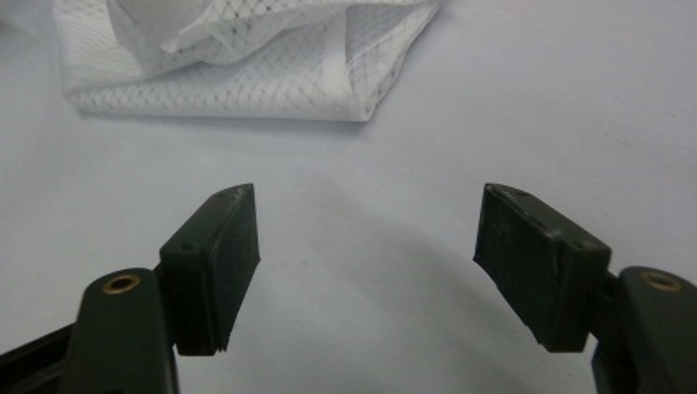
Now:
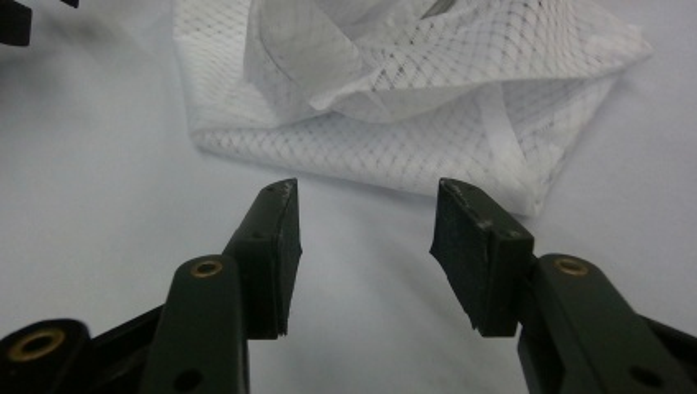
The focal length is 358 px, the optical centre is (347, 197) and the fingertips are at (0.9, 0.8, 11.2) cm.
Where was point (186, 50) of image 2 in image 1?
[64, 25]
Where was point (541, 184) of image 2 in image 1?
[369, 95]
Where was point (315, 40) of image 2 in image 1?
out of view
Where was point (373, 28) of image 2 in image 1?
out of view
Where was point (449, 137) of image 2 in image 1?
[290, 64]
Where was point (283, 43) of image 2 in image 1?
out of view
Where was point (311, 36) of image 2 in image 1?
out of view
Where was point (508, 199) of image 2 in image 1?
[335, 106]
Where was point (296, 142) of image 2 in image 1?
[161, 89]
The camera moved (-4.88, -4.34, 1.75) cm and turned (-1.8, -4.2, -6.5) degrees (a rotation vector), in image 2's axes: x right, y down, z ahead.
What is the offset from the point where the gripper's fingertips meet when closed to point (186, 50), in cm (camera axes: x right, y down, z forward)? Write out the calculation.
Match in image 1: (64, 25)
Lens distortion: small
Corrected for the turn = (64, 25) rotated by (1.8, 4.2, 6.5) degrees = (121, -8)
Parallax in x = 121 - 186 = -65 px
Pixels from centre = 121 - 347 = -226 px
Depth = (focal length × move right - pixels from centre × move ahead) / parallax = (358 × (-4.88) - (-226) × 1.75) / (-65) = (-1747.04 - (-395.5)) / (-65) = -1351.54 / (-65) = 20.8 cm
Right of the camera ≈ -9.4 cm
Down from the camera ≈ -8.7 cm
From the fingertips = (right, down, depth) - fingertips = (-9.4, -8.7, 20.8) - (0.9, 0.8, 11.2) = (-10.3, -9.5, 9.6) cm
Between the fingers? no
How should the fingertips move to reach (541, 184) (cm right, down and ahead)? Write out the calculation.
Match in image 1: (369, 95)
Lens distortion: small
Corrected for the turn = (369, 95) rotated by (1.8, 4.2, 6.5) degrees = (408, 87)
Parallax in x = 408 - 541 = -133 px
Pixels from centre = 408 - 347 = 61 px
Depth = (focal length × move right - pixels from centre × move ahead) / parallax = (358 × (-4.88) - 61 × 1.75) / (-133) = (-1747.04 - 106.75) / (-133) = -1853.79 / (-133) = 13.9 cm
Right of the camera = (x - centre x) × depth / focal length = (541 - 347) × 13.9 / 358 = 7.5 cm
Down from the camera = (y - centre y) × depth / focal length = (184 - 197) × 13.9 / 358 = -0.5 cm
From the fingertips = (right, down, depth) - fingertips = (7.5, -0.5, 13.9) - (0.9, 0.8, 11.2) = (6.6, -1.3, 2.7) cm
Between the fingers? no
